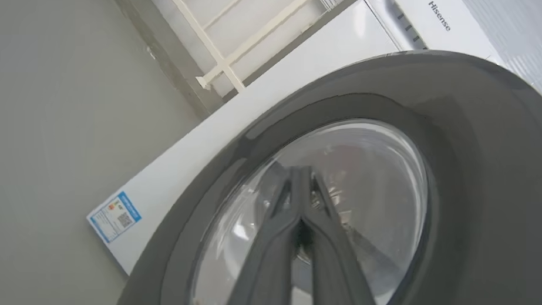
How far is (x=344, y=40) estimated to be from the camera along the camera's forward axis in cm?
44.1

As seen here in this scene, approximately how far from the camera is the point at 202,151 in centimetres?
51.0

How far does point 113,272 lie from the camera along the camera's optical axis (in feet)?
2.072

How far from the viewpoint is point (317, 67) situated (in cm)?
45.2

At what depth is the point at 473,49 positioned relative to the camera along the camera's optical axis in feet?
1.372

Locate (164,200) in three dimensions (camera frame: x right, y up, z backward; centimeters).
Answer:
(-18.9, -8.6, -54.5)

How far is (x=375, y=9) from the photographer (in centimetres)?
42.8

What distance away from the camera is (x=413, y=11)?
16.71 inches

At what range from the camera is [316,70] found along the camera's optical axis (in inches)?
17.80

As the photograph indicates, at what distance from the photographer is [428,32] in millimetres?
426
